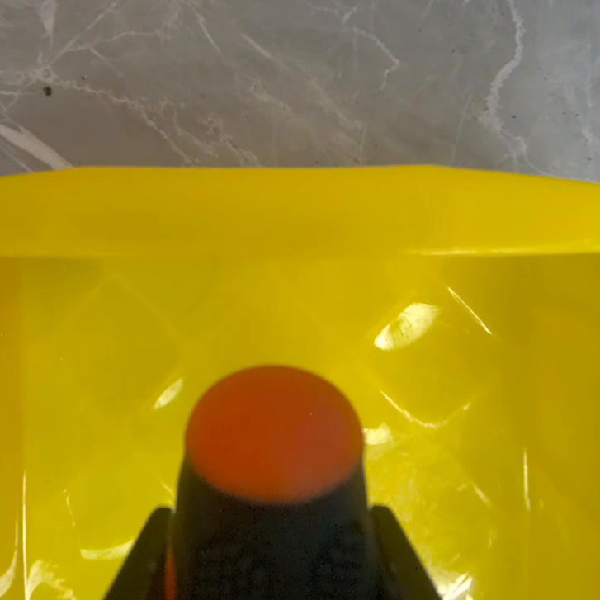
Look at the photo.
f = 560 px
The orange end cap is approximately 2cm in width.
